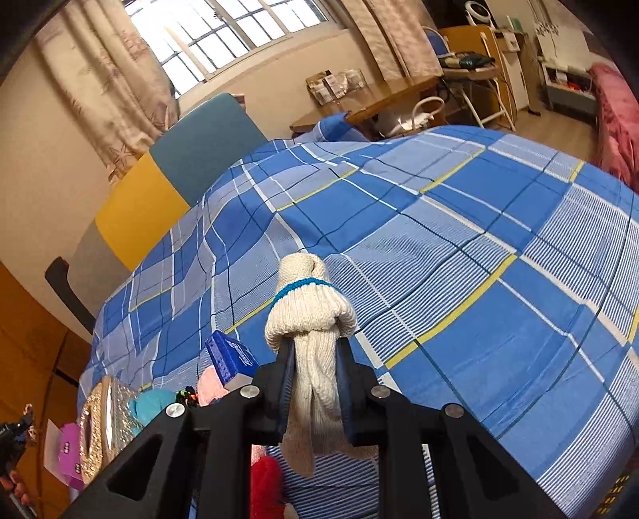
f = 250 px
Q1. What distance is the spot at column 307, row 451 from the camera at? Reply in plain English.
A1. From the viewpoint of this photo, the spot at column 307, row 451 is 90 mm away.

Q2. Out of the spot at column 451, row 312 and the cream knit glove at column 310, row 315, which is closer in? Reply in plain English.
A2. Of the spot at column 451, row 312 and the cream knit glove at column 310, row 315, the shallower in depth is the cream knit glove at column 310, row 315.

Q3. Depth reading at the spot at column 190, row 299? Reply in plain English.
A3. By my estimate, the spot at column 190, row 299 is 488 mm from the camera.

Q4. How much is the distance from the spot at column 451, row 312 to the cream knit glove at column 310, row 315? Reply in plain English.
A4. The vector from the spot at column 451, row 312 to the cream knit glove at column 310, row 315 has a length of 139 mm.

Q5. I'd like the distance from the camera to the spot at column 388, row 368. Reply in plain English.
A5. The estimated depth of the spot at column 388, row 368 from the camera is 187 mm.

